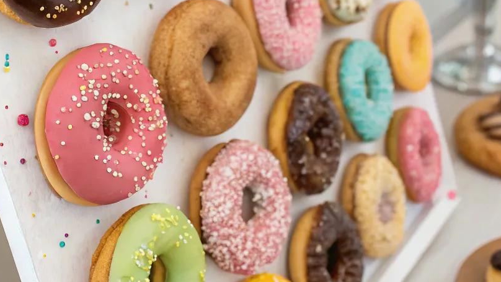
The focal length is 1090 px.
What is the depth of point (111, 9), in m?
0.637
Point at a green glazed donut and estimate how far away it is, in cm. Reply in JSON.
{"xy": [131, 278], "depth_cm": 58.7}
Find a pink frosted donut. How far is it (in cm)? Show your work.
Pixel: (104, 123)
Edges: (98, 45), (108, 202)
Apparent span = √((108 - 98)² + (202 - 45)²) = 157 px
Physical span ≈ 8.5 cm
Distance = focal length · physical span / apparent span = 1090 · 8.5 / 157 = 59.0 cm
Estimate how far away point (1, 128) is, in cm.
56.3
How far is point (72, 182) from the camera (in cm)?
57.2
